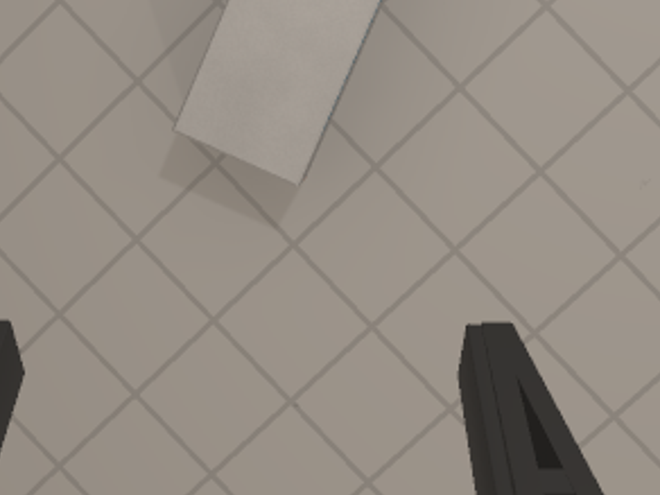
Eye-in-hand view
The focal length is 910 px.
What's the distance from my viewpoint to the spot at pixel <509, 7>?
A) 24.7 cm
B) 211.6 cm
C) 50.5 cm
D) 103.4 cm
A) 24.7 cm
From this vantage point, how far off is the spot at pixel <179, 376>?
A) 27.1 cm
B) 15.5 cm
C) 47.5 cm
A) 27.1 cm
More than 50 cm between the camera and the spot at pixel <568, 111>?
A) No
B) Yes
A) No
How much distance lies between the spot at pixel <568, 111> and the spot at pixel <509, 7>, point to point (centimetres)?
3.3 cm
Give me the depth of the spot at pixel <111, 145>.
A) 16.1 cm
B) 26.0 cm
B) 26.0 cm
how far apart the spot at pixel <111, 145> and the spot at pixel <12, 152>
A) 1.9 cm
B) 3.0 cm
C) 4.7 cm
B) 3.0 cm
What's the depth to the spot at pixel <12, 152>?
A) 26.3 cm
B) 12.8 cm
A) 26.3 cm
